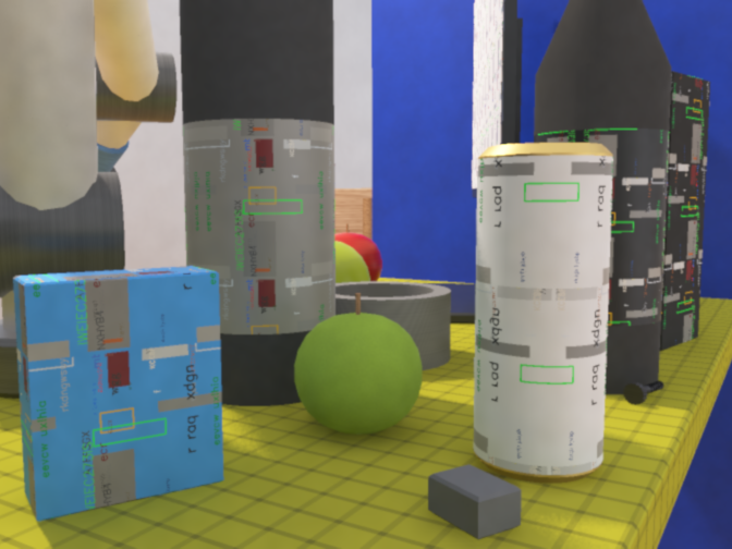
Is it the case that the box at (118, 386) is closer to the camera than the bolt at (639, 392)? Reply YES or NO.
YES
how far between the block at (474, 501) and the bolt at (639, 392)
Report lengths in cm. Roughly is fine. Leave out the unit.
19
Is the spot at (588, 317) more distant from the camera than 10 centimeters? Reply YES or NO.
YES
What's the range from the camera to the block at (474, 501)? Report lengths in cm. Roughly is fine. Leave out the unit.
24
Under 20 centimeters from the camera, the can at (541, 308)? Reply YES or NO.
NO
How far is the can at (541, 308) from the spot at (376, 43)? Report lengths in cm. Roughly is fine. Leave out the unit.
93
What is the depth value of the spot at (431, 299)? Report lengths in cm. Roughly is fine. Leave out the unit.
48
